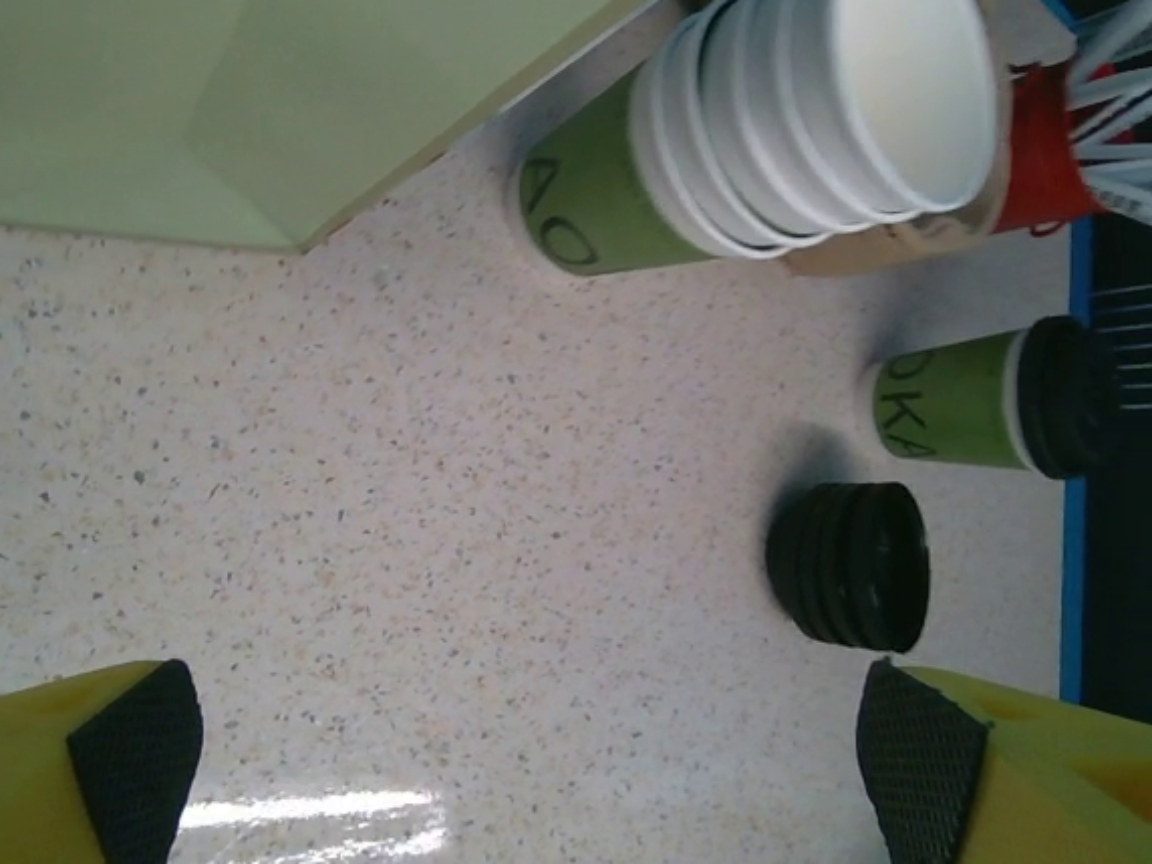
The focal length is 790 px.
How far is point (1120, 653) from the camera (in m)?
0.669
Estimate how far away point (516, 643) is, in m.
0.344
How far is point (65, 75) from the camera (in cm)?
16.8
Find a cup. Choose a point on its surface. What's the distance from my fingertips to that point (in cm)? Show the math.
Where the fingertips would meet: pixel (528, 703), depth ≈ 9.3 cm
Cup: pixel (1026, 397), depth ≈ 40.2 cm
Ahead = object depth - fingertip depth = 40.2 - 9.3 = 30.9 cm
Right of the fingertips ≈ 26.2 cm
Down from the fingertips ≈ -4.4 cm
Distance = √(ahead² + right² + down²) = √(30.9² + 26.2² + (-4.4)²) = 40.8 cm
